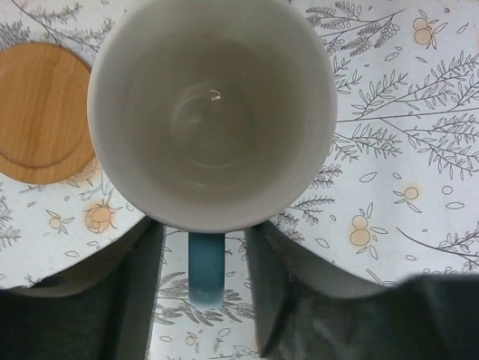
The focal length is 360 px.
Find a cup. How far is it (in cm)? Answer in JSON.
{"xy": [205, 72], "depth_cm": 14.8}
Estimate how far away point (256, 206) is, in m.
0.121
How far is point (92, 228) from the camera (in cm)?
23.4
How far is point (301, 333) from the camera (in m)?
0.061
